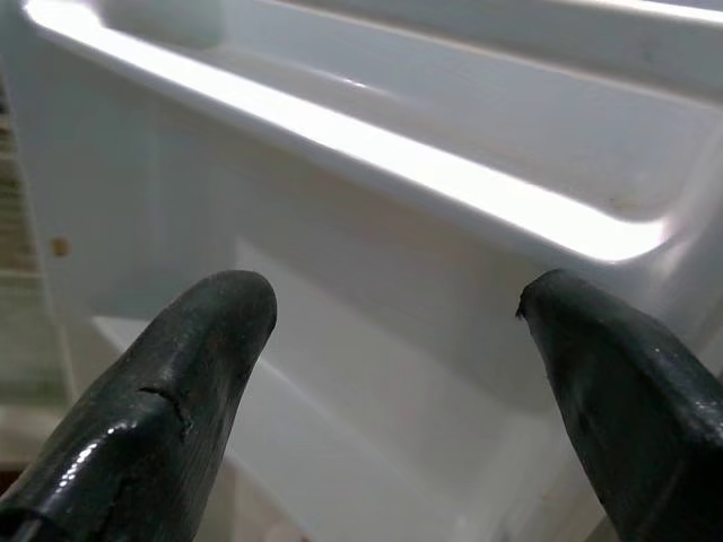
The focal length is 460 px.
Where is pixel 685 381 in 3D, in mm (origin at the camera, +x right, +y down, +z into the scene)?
(44, 16, 61)

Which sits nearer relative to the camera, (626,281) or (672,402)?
(672,402)

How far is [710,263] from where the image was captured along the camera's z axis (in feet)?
0.35

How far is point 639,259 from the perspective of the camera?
4.20 inches

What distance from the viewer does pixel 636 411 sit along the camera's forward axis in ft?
0.21

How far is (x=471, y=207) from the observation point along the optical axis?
0.410 feet

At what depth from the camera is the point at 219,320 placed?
0.257 ft

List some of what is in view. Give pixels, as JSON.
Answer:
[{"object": "door shelf rail", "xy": [373, 147]}]

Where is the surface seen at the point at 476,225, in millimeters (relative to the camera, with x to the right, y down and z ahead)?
(32, -11, 126)

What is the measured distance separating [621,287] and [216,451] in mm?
97

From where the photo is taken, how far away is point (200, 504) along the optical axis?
72 mm

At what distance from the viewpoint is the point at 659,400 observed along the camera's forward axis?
0.06 meters

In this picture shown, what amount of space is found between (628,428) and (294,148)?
0.422ft

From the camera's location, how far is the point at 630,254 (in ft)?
0.35

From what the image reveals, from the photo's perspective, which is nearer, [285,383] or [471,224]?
[471,224]

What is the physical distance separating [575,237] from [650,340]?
0.156 ft

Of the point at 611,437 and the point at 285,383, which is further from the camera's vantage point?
the point at 285,383
